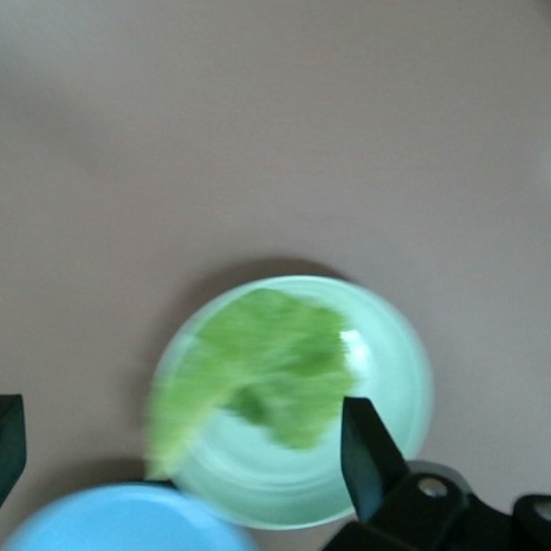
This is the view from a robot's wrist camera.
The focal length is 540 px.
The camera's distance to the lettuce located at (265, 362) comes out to thirty-eight centimetres.
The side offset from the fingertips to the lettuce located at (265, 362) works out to four centimetres to the right.
